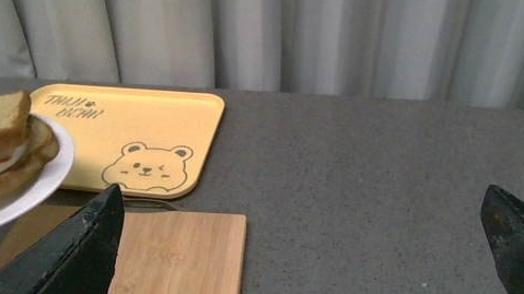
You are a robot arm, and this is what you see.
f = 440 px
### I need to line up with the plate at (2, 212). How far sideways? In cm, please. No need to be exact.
Probably 22 centimeters left.

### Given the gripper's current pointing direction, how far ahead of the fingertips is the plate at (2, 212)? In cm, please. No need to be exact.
Roughly 18 centimeters.

